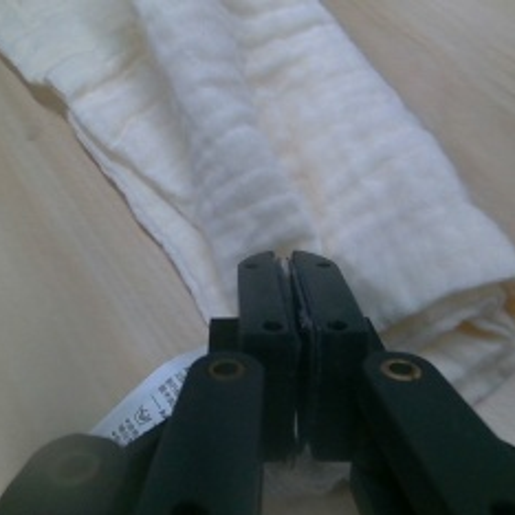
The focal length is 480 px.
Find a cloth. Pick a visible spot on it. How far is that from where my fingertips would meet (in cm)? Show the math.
Where the fingertips would meet: pixel (279, 291), depth ≈ 11.2 cm
Cloth: pixel (263, 148), depth ≈ 10.8 cm
Ahead = object depth − fingertip depth = 10.8 − 11.2 = -0.4 cm
Right of the fingertips ≈ -0.4 cm
Down from the fingertips ≈ -3.3 cm
Distance = √(ahead² + right² + down²) = √((-0.4)² + (-0.4)² + (-3.3)²) = 3.3 cm
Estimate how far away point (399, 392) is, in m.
0.062
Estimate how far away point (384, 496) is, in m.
0.066
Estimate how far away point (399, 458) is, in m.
0.057
